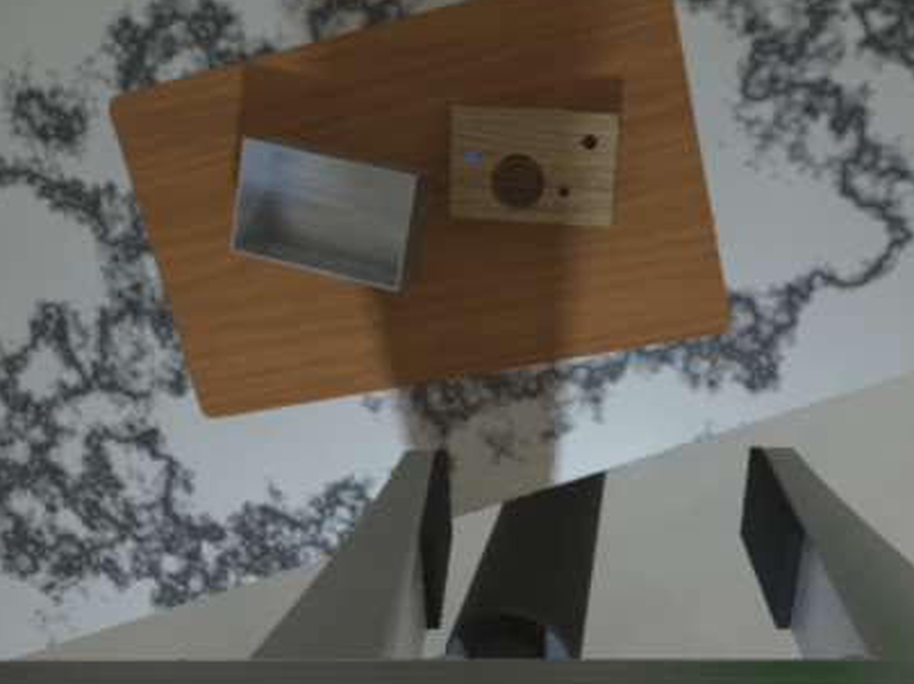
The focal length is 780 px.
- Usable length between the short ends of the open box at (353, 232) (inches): 4.0 in
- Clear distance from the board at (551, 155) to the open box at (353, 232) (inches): 0.5 in
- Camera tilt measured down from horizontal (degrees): 69°
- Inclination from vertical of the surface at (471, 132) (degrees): 90°
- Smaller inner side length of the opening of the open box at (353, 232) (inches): 2.5 in
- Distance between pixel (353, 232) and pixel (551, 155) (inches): 5.4 in
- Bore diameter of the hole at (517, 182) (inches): 1.2 in
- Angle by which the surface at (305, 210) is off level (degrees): 0°
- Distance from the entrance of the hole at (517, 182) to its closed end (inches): 0.7 in
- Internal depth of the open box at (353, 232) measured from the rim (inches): 1.5 in
